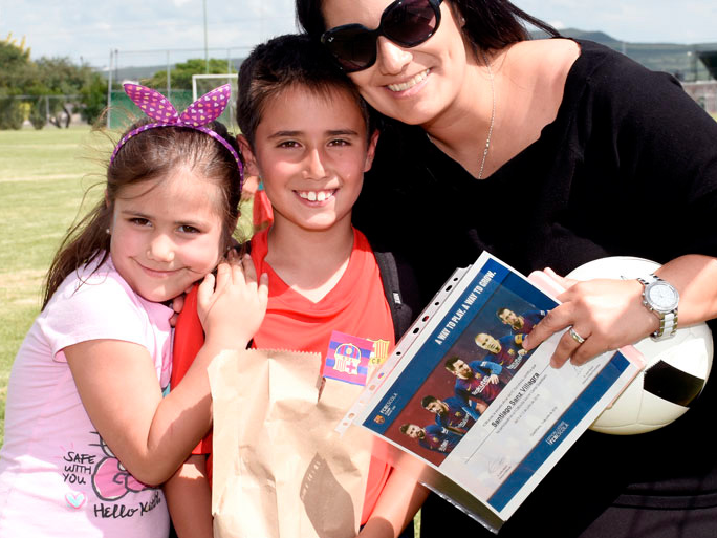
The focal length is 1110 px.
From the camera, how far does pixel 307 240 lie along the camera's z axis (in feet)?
7.57

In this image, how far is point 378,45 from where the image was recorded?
2.13 m

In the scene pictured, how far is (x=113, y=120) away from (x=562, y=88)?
96cm

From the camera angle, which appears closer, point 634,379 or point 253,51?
point 634,379

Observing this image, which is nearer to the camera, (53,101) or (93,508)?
(93,508)

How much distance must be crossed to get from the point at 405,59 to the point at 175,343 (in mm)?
712

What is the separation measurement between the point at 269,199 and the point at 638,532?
99 centimetres

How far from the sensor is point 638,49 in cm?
6161

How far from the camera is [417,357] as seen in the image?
1921 mm

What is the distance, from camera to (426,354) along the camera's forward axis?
192 centimetres

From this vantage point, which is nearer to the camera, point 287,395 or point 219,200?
point 287,395

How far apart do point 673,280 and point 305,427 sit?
2.27ft

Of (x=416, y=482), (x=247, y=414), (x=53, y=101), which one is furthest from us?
(x=53, y=101)

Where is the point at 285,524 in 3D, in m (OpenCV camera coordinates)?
(-0.13, 0.45, 1.94)

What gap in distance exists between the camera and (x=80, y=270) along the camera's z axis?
2.23 meters

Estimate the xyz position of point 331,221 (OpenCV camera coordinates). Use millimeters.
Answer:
(-54, -95, 2238)

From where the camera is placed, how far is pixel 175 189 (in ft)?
7.31

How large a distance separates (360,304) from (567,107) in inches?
21.9

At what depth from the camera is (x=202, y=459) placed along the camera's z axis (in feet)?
7.18

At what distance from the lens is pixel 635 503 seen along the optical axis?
211 centimetres

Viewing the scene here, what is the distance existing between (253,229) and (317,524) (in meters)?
0.78

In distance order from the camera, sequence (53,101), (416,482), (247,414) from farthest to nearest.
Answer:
(53,101)
(416,482)
(247,414)

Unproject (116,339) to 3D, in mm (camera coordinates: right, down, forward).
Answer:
(-447, 130, 2056)
